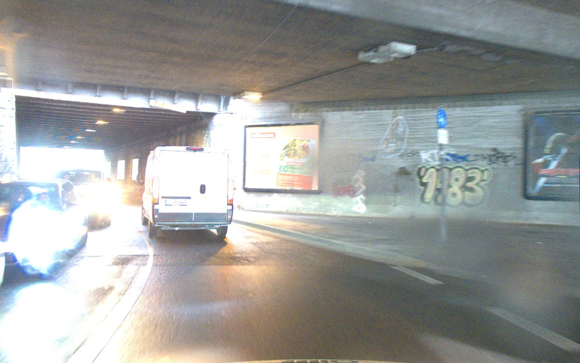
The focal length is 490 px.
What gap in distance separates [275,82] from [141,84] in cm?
458

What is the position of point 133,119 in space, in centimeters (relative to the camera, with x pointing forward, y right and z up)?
(2737, -908, 317)

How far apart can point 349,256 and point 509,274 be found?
308cm

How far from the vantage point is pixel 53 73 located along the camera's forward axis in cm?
1461

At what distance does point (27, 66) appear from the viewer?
45.1 ft

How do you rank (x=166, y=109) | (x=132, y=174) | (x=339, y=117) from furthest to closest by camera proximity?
(x=132, y=174), (x=166, y=109), (x=339, y=117)

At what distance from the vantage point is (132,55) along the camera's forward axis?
12.3m

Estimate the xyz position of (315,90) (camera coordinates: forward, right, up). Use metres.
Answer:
(17.09, 0.74, 2.92)

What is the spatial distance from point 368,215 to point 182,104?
36.4ft

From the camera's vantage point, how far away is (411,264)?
9.12 m

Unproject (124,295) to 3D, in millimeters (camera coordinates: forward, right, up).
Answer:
(6585, -2300, -1501)

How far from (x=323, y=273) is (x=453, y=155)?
10.8 metres

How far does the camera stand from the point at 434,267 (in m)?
8.92

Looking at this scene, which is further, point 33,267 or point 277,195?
point 277,195

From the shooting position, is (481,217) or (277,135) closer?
(481,217)

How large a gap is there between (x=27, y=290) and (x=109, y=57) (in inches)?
288

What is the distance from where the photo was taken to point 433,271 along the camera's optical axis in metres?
8.46

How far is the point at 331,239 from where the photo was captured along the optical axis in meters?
12.0

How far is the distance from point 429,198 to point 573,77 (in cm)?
605

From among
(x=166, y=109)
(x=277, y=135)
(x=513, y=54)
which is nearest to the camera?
(x=513, y=54)

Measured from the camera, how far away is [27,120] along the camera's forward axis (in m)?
28.8

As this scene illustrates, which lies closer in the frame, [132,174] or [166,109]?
[166,109]

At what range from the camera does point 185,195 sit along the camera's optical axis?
11.6 metres
